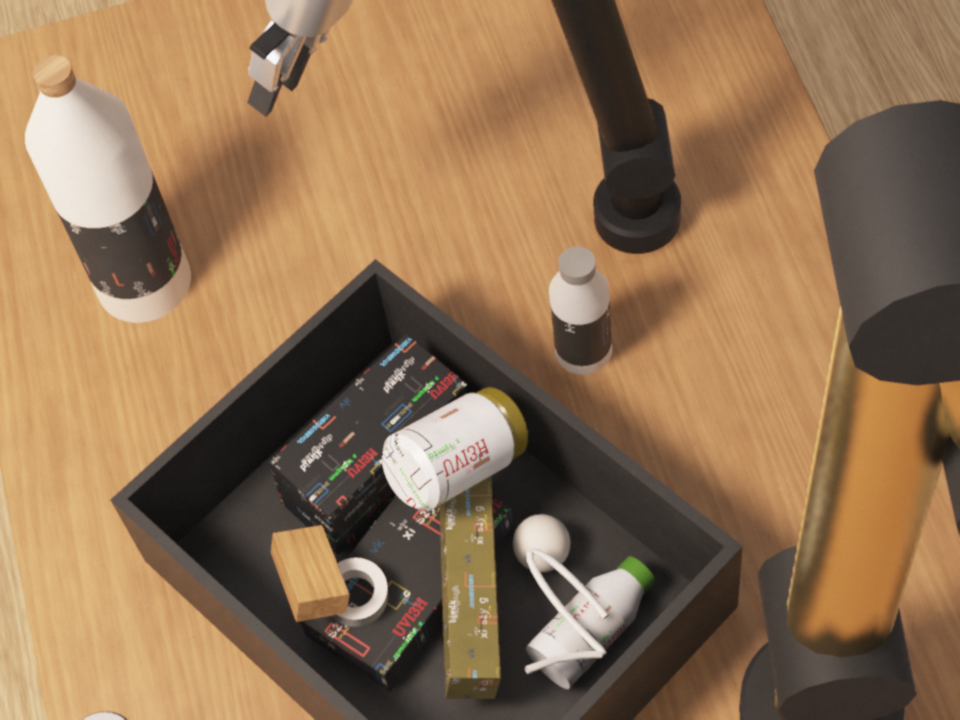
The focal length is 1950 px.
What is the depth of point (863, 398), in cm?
103.8
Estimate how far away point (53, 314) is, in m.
1.790
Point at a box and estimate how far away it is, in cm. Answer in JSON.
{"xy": [470, 594], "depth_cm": 152.7}
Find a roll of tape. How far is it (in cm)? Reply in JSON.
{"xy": [377, 599], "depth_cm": 155.6}
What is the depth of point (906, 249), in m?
0.910
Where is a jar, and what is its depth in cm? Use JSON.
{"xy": [454, 448], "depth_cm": 151.1}
